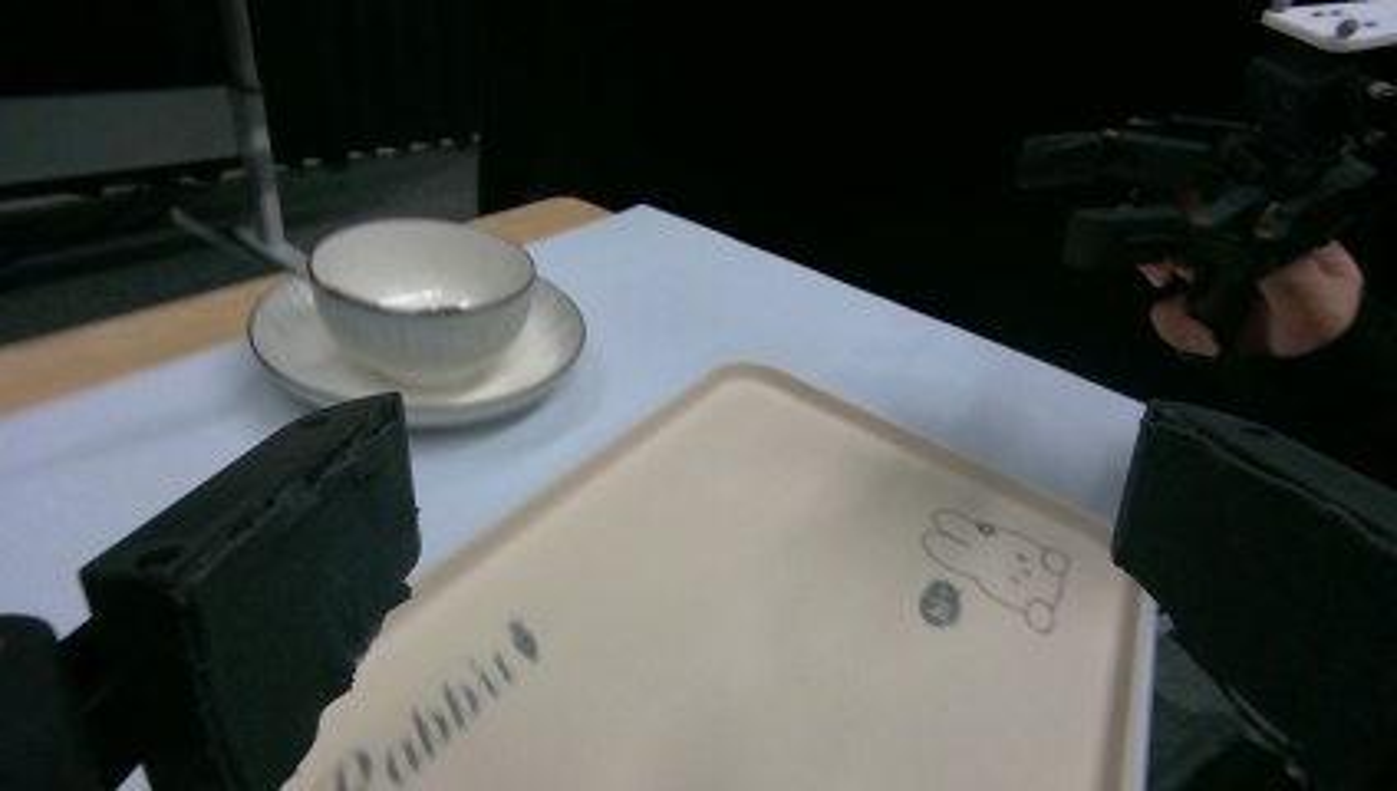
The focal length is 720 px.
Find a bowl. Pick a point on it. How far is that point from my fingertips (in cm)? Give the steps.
Where the fingertips would meet: pixel (759, 443), depth ≈ 11.4 cm
Bowl: pixel (420, 281), depth ≈ 42.4 cm
Ahead = object depth - fingertip depth = 42.4 - 11.4 = 31.0 cm
Right of the fingertips ≈ -17.5 cm
Down from the fingertips ≈ -7.6 cm
Straight-line distance = sqrt(ahead^2 + right^2 + down^2) = sqrt(31.0^2 + (-17.5)^2 + (-7.6)^2) = 36.4 cm
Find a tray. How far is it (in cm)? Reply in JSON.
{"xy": [782, 608], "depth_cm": 32.1}
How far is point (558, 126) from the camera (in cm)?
154.5
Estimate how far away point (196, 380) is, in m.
0.384
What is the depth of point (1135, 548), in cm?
8.5
